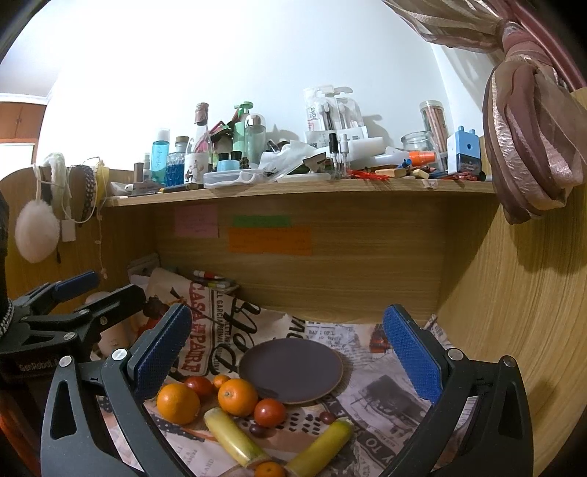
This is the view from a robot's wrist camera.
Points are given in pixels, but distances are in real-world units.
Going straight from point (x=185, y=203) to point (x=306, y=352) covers 18.9 inches.
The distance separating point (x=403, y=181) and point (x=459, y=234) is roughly 9.4 inches.
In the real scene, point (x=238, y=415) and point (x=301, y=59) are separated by 30.1 inches, point to point.
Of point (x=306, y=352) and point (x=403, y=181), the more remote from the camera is point (x=306, y=352).
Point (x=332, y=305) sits 20.4 inches from the camera.
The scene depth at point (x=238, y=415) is 10.1 inches.
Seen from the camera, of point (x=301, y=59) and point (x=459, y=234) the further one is point (x=301, y=59).
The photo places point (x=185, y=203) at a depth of 22.4 inches.
